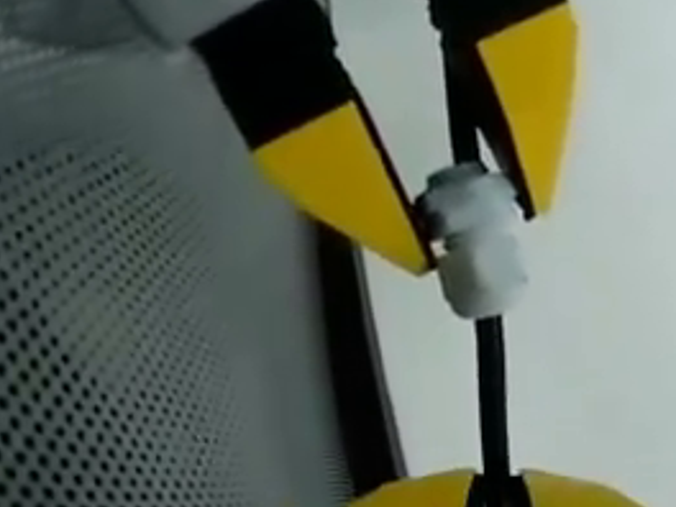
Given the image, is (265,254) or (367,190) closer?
(367,190)

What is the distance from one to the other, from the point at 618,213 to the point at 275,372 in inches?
8.94

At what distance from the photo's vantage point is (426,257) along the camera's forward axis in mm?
113

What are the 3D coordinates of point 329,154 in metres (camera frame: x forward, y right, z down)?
(0.095, -0.002, -0.017)

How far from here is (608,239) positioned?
0.967ft

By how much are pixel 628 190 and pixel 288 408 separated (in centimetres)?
25.3

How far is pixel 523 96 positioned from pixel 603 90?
12.79 inches

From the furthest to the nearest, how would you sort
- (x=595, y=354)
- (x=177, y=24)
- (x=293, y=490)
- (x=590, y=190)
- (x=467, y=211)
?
(x=590, y=190) > (x=595, y=354) > (x=293, y=490) > (x=467, y=211) > (x=177, y=24)

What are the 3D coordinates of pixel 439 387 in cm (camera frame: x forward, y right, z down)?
(24.5, 4.5, 6.3)

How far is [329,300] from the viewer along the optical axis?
0.27 meters

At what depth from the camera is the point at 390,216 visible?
0.10 meters

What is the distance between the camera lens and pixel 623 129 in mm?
342

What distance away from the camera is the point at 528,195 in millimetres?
109

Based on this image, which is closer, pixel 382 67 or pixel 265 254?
pixel 265 254

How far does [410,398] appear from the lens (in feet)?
0.79

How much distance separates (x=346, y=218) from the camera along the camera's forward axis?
4.03 inches

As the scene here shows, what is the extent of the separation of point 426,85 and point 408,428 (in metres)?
0.21

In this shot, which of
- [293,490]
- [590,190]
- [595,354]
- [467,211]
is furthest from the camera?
[590,190]

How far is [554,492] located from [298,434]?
15.7 cm

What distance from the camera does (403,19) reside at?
0.36 m

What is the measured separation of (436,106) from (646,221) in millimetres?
156

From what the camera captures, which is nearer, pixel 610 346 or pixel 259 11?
pixel 259 11

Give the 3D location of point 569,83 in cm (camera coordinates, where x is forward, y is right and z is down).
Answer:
(9.2, 4.2, -3.3)
